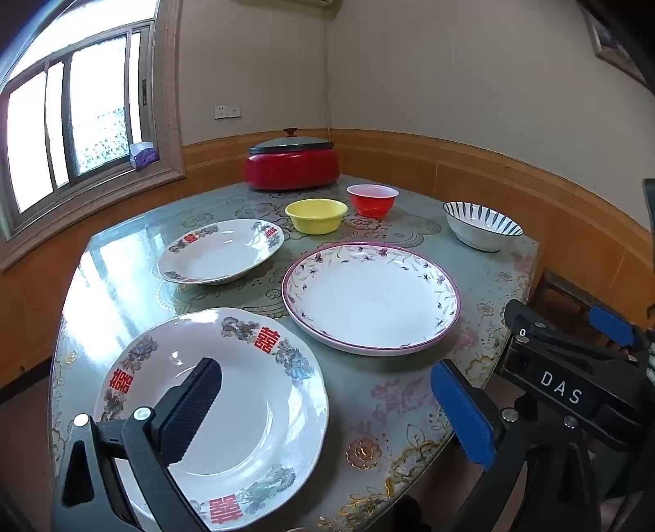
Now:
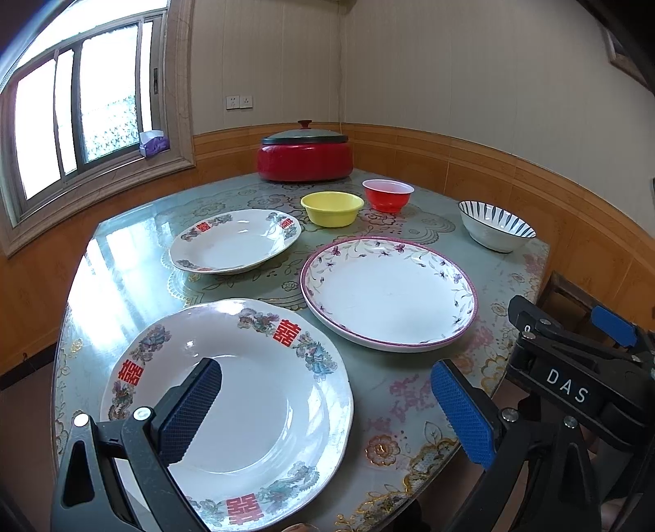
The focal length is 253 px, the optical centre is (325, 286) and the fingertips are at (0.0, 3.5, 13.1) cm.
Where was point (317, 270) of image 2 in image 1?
[299, 278]
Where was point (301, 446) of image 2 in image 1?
[280, 449]
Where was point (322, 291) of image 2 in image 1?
[304, 298]
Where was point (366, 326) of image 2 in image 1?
[347, 331]
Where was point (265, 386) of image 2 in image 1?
[248, 392]
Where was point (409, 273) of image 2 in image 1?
[392, 276]
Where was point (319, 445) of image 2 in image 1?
[297, 448]
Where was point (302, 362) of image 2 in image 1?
[281, 368]
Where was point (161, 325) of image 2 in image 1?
[149, 335]
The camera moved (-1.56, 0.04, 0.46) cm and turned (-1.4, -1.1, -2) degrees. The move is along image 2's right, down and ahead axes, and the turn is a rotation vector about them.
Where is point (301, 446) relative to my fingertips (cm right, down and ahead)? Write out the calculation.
Same point in image 1: (280, 449)
Lens distortion: too large to triangulate
Depth by eye ≈ 14.4 cm
Right of the camera ≈ -1.7 cm
Down from the camera ≈ 10.7 cm
Offset = (right, down, depth) - fingertips = (-1.7, 10.7, 14.4) - (0.0, 3.5, 13.1) = (-1.7, 7.2, 1.3) cm
Between the fingers? no
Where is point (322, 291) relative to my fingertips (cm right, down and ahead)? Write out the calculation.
Same point in image 1: (304, 298)
Lens distortion: small
With the camera's turn undone = (304, 298) rotated by (1.4, 1.1, 2) degrees = (309, 291)
Parallax in x = 309 - 322 = -13 px
Pixels from centre = 309 - 325 = -16 px
Depth = (focal length × move right - pixels from centre × move ahead) / parallax = (253 × (-1.56) - (-16) × 0.46) / (-13) = (-394.68 - (-7.36)) / (-13) = -387.32 / (-13) = 29.8 cm
Right of the camera = (x - centre x) × depth / focal length = (322 - 325) × 29.8 / 253 = -0.4 cm
Down from the camera = (y - centre y) × depth / focal length = (291 - 286) × 29.8 / 253 = 0.6 cm
Offset = (right, down, depth) - fingertips = (-0.4, 0.6, 29.8) - (0.0, 3.5, 13.1) = (-0.4, -2.9, 16.7) cm
Between the fingers? no
